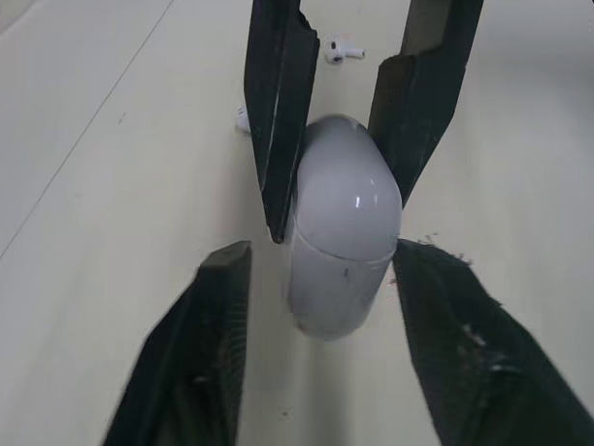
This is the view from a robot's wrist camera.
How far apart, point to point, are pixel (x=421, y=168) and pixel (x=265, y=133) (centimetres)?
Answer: ~3.8 cm.
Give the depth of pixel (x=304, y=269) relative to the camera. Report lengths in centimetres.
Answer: ~7.8 cm.
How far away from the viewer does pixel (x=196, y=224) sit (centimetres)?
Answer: ~20.1 cm.
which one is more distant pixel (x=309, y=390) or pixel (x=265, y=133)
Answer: Pixel (x=309, y=390).
